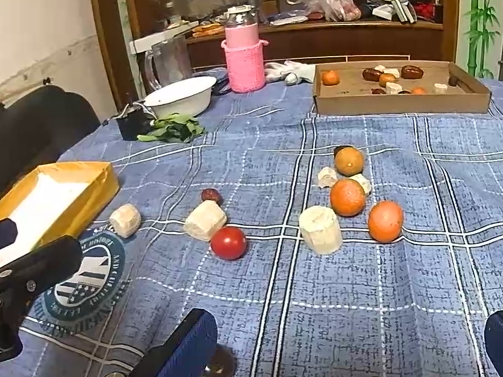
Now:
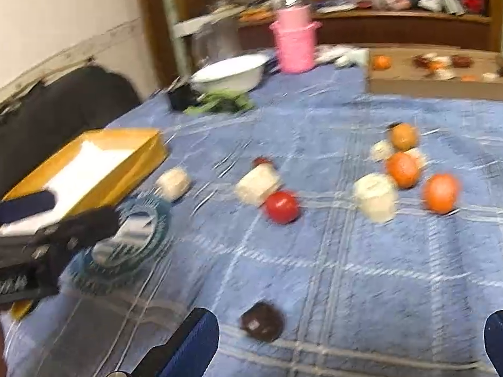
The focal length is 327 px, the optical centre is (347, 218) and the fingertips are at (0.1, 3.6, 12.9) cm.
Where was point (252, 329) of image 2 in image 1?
[206, 371]
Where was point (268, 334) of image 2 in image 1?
[222, 374]
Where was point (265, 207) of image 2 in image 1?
[213, 243]
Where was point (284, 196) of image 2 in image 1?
[232, 230]
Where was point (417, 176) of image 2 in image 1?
[363, 202]
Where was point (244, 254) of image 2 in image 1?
[195, 293]
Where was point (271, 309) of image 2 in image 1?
[223, 349]
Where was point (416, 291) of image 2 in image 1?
[363, 324]
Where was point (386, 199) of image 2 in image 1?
[330, 231]
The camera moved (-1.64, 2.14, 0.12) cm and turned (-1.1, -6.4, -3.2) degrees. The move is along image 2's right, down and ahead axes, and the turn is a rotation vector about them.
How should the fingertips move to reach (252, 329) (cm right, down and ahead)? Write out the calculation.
Match in image 1: (206, 371)
Lens distortion: too large to triangulate
Depth ~ 19.4 cm
Right of the camera ~ -6.1 cm
Down from the camera ~ 7.1 cm
Offset = (right, down, depth) - fingertips = (-6.1, 7.1, 19.4) - (0.1, 3.6, 12.9) = (-6.2, 3.5, 6.5) cm
Between the fingers? no
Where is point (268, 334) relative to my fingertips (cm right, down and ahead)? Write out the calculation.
Match in image 1: (222, 374)
Lens distortion: too large to triangulate
Depth ~ 19.4 cm
Right of the camera ~ -5.0 cm
Down from the camera ~ 7.4 cm
Offset = (right, down, depth) - fingertips = (-5.0, 7.4, 19.4) - (0.1, 3.6, 12.9) = (-5.1, 3.8, 6.5) cm
Between the fingers? no
